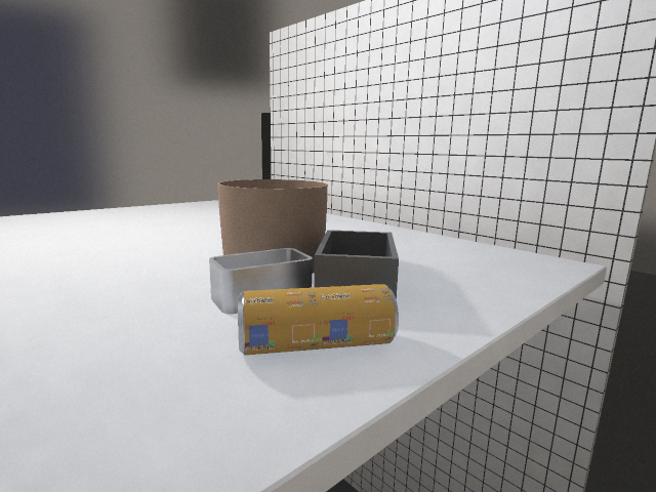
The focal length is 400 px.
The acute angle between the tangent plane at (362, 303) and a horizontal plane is 45°.
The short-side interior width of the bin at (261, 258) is 53 millimeters.
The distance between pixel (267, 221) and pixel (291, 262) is 92 millimeters.
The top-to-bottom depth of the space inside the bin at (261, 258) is 43 millimeters.
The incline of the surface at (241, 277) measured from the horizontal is 90°.
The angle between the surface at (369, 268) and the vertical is 0°.
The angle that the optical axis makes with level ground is 14°.
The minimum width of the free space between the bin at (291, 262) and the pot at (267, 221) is 18 millimeters.
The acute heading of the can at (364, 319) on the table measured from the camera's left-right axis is 12°.
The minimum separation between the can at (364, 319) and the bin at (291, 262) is 58 millimeters.
